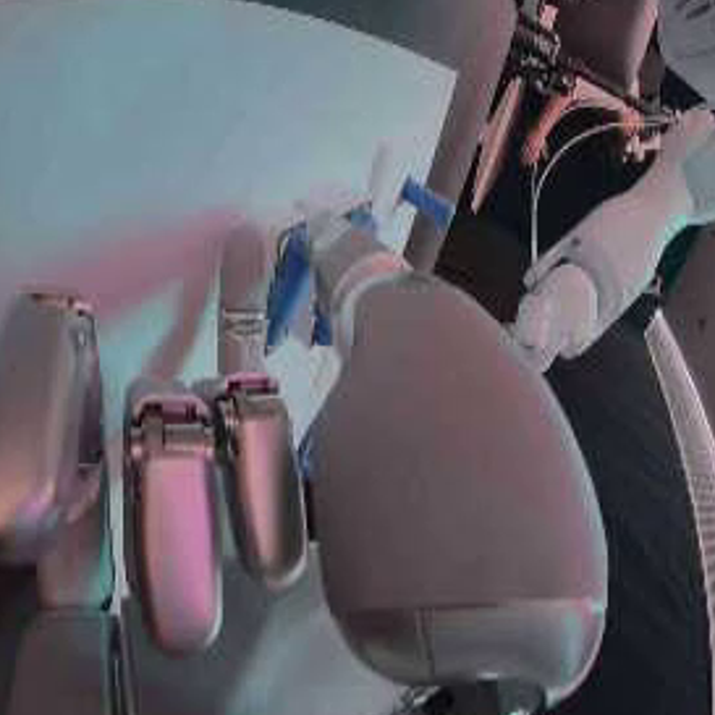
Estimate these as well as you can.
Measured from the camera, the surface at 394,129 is 216 mm away.
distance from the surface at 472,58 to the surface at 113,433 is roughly 436 mm
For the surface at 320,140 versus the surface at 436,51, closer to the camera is the surface at 320,140.
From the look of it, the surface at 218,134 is 96 mm from the camera.
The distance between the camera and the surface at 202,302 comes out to 124 mm.
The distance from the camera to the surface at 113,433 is 104 mm.
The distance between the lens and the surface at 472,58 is 340 mm.
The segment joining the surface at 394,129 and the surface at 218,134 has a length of 152 mm.
